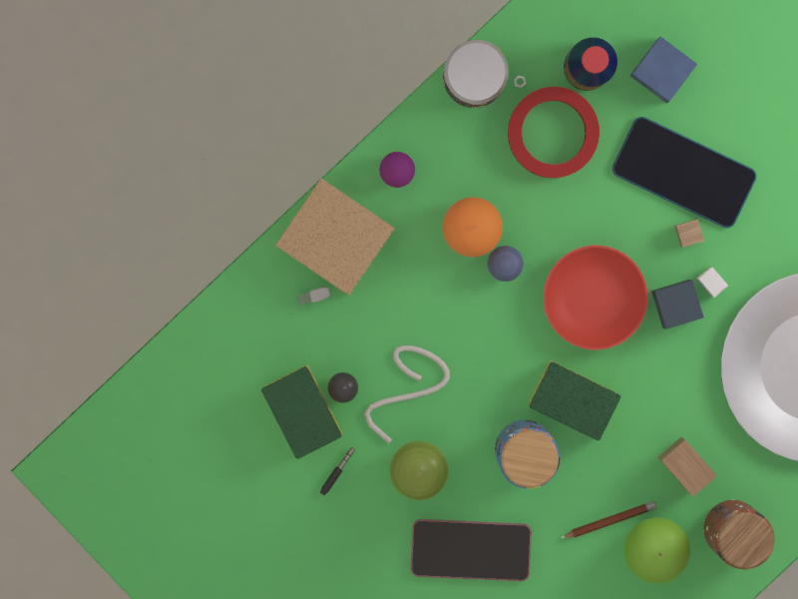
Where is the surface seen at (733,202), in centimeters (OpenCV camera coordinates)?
(39.7, -11.5, 329.2)

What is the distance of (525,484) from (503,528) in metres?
0.158

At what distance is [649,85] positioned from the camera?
325.8 cm

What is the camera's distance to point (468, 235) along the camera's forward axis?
3237mm

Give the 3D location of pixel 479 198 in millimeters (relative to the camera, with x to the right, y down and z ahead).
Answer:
(94, -119, 3262)

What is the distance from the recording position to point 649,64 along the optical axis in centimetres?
325.7

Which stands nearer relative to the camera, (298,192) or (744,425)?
(744,425)

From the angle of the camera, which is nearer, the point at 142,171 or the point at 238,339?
the point at 238,339

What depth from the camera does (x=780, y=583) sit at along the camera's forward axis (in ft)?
13.940

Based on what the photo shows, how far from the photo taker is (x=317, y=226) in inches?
128.35

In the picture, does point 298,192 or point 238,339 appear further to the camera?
point 298,192

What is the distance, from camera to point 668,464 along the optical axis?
10.693ft

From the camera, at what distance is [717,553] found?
10.485ft

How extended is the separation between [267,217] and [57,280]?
0.336m

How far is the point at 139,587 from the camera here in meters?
3.312

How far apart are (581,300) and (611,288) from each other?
40 mm

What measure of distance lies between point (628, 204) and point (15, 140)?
4.183 ft

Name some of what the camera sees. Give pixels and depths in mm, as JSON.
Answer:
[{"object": "plug", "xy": [314, 296], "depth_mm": 3291}, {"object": "jar", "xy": [527, 454], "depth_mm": 3157}]
